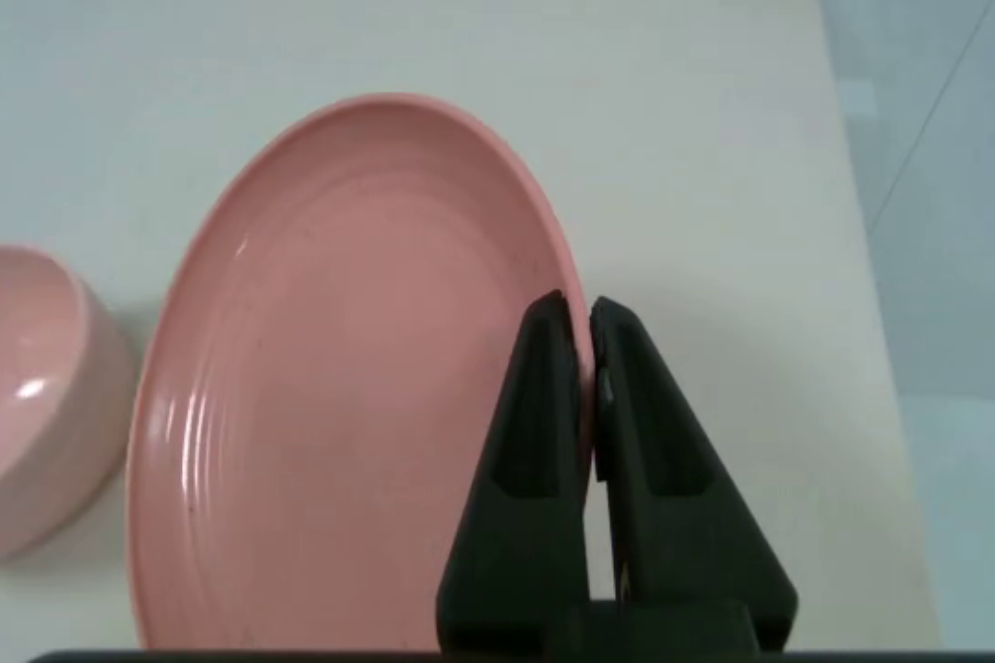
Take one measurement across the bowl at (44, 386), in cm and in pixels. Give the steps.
Actual size ≈ 12.0 cm
Opposite edges: (44, 255), (44, 538)
Size in the image = 538 − 255 = 283 px
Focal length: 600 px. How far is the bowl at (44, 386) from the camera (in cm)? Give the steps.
Distance = focal length × actual size ÷ size in the image = 600 × 12.0 ÷ 283 = 25.4 cm
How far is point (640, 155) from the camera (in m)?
0.336
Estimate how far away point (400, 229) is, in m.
0.161
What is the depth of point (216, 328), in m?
0.185
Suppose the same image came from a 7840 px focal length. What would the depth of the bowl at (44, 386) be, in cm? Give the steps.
Distance = focal length × actual size ÷ size in the image = 7840 × 12.0 ÷ 283 = 332.4 cm
